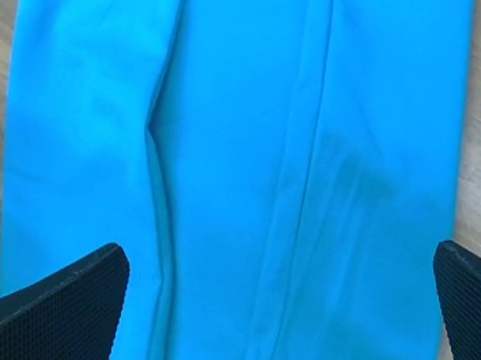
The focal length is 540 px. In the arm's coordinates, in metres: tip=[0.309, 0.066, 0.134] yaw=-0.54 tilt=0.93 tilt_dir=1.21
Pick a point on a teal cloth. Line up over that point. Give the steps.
Teal cloth: pixel (238, 83)
Where the gripper would land: (340, 233)
Offset right in the image ≈ -0.052 m
Offset up in the image ≈ 0.077 m
Image right, in the arm's axes = (cos(yaw), sin(yaw)) = (cos(-0.54), sin(-0.54)) = (0.858, -0.514)
Image up, in the arm's axes = (-sin(yaw), cos(yaw)) = (0.514, 0.858)
Move = offset right × image right + offset up × image up = -0.052 × (0.858, -0.514) + 0.077 × (0.514, 0.858) = (-0.005, 0.093) m
Goal = tip + move = (0.309, 0.066) + (-0.005, 0.093) = (0.304, 0.159) m
Distance to move = √((-0.005)² + 0.093²) = 0.093 m
Lined up to begin with (within 0.02 m)? 0.093 ≥ 0.02, so no
